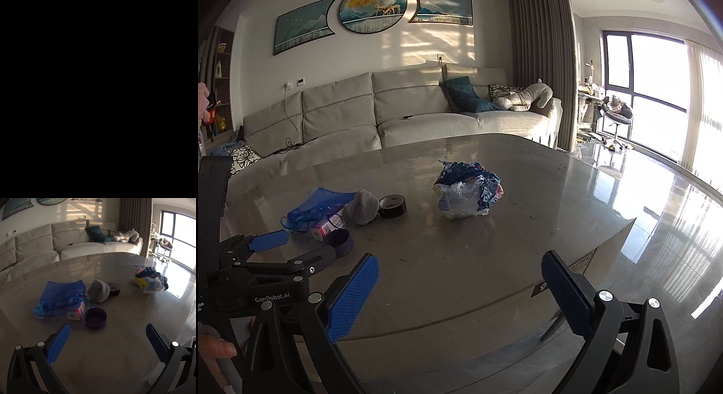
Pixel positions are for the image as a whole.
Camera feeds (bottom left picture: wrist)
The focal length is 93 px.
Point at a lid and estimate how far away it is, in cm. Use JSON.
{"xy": [96, 318], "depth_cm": 19.3}
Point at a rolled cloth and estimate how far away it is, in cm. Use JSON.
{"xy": [98, 291], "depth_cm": 22.0}
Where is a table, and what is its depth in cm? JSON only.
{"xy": [122, 349], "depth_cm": 14.7}
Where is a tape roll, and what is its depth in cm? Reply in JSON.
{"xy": [114, 288], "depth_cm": 27.4}
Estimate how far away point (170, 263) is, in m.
2.535
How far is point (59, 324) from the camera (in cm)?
17.7
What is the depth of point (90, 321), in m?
0.188
